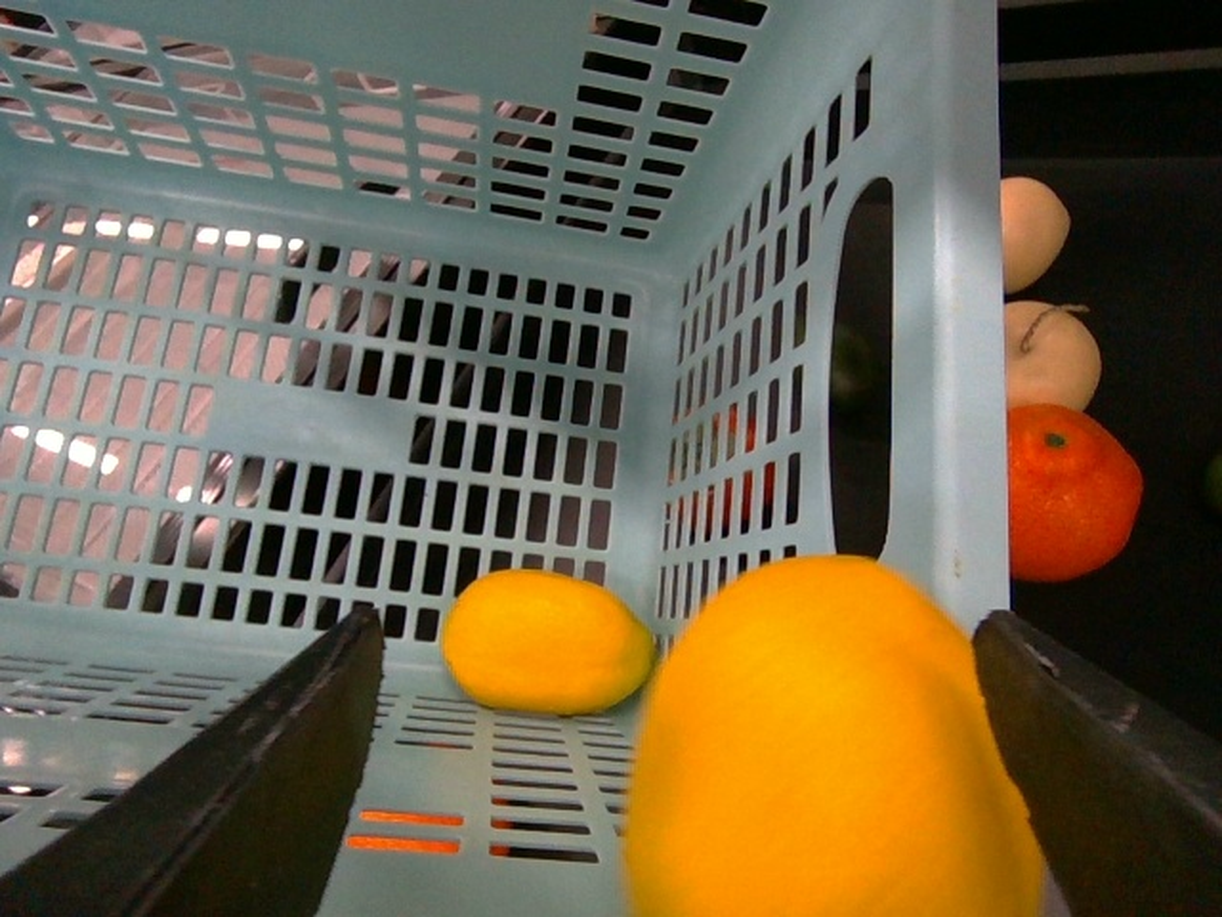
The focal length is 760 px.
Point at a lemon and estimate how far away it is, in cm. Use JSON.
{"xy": [537, 640], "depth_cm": 28.5}
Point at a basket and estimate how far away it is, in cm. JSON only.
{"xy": [401, 300], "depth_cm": 34.0}
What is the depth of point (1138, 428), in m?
0.463
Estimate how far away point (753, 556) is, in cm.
24.7
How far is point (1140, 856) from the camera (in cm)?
7.3
